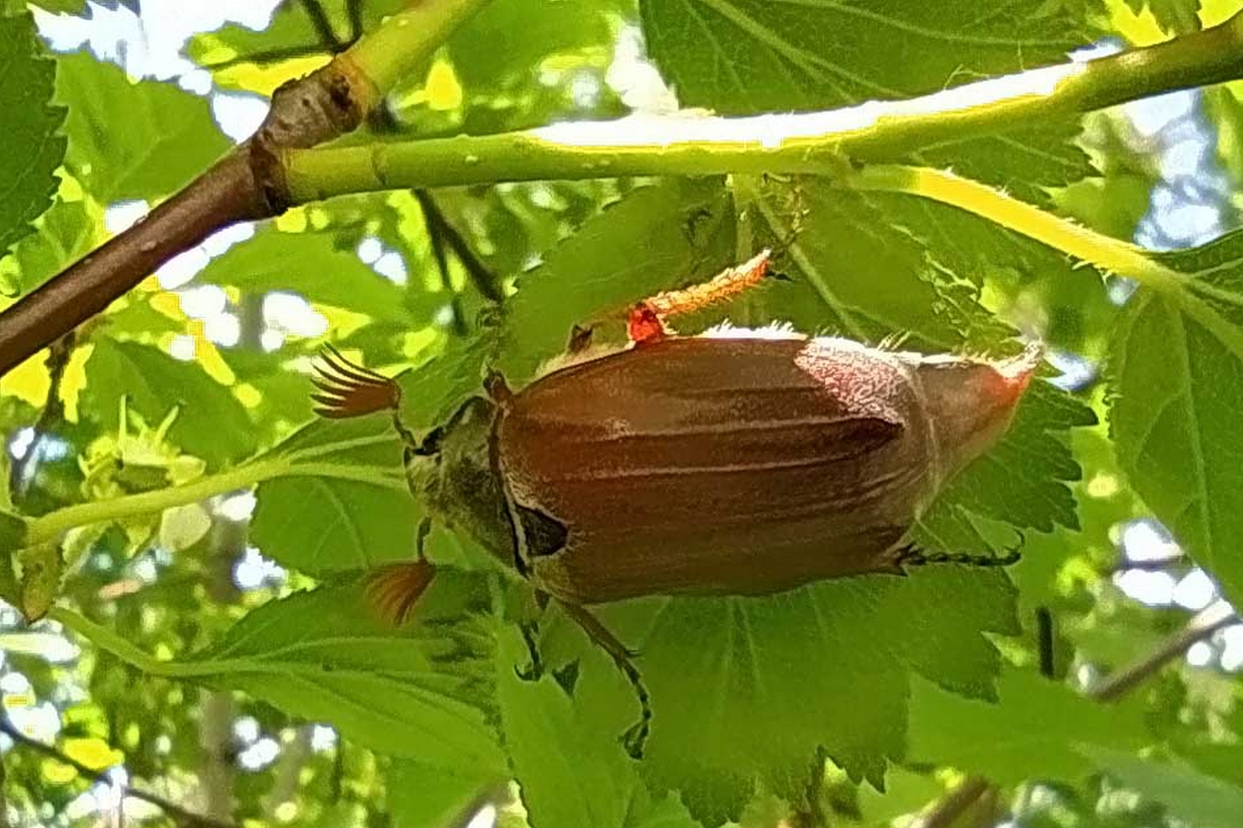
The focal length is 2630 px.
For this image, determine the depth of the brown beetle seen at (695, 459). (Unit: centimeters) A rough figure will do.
Roughly 11 cm.
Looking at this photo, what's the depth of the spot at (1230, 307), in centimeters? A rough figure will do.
Roughly 12 cm.
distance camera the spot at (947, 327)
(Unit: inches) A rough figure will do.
Roughly 5 in.
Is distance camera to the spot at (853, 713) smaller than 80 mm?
Nope.
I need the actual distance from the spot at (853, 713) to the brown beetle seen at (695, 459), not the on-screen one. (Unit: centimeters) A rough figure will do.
Roughly 2 cm.
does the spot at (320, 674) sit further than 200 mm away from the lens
Nope.
